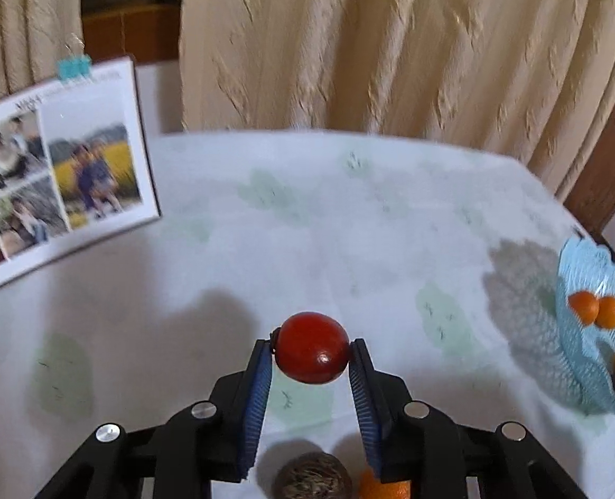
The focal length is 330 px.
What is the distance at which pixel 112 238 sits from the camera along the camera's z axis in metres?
0.240

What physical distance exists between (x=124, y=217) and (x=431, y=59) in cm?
60.2

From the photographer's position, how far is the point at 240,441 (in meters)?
0.067

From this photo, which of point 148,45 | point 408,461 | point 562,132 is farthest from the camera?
point 562,132

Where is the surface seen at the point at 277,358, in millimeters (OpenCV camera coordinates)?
(-11, 40, 114)

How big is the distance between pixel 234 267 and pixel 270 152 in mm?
158

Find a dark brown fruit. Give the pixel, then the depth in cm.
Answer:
[312,489], 12.1 cm

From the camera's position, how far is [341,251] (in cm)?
26.5

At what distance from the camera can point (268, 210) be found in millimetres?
288

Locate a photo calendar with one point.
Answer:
(23, 198)

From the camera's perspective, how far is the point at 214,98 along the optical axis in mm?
518

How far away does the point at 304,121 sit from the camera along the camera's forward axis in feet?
1.697

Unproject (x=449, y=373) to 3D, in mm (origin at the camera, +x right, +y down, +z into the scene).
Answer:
(98, 85, 198)

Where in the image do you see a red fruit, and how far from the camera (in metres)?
(312,354), 0.110 metres

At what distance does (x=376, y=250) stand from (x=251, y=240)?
0.104 meters

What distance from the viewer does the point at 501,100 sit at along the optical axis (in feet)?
2.059

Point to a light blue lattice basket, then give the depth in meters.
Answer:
(572, 335), 0.180 meters

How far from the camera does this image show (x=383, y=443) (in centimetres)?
6.7

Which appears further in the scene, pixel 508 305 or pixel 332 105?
pixel 332 105

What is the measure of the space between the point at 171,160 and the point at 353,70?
40.1 centimetres

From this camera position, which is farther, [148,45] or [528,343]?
[148,45]
